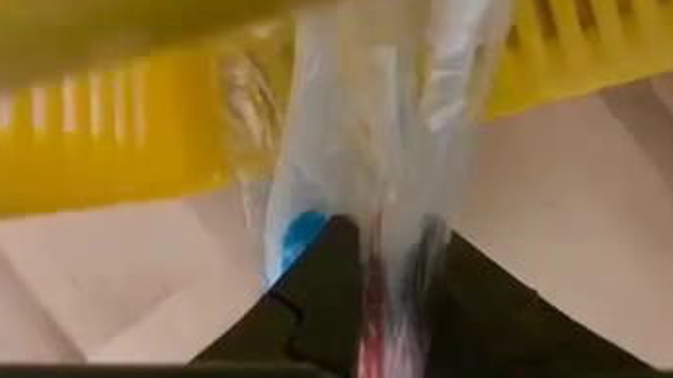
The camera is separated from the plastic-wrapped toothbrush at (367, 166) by 117 millimetres.
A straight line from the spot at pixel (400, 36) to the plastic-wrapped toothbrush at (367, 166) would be 25 millimetres long.
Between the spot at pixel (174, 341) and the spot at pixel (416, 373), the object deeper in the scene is the spot at pixel (174, 341).
